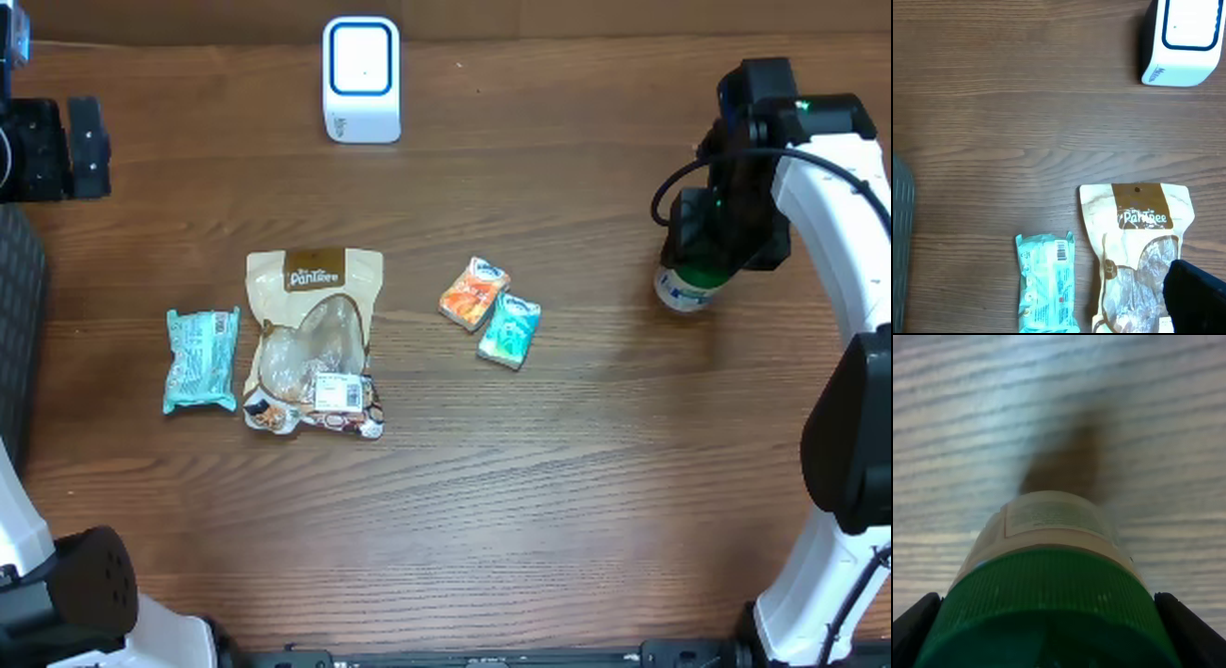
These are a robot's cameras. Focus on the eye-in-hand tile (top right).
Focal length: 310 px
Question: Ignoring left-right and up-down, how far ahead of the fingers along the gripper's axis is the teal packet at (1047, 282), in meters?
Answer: 0.211 m.

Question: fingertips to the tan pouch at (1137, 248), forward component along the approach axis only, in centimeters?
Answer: 22.5 cm.

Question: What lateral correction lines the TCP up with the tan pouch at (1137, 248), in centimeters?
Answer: Right: 14.8 cm.

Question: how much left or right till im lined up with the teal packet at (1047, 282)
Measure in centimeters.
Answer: Right: 3.7 cm.

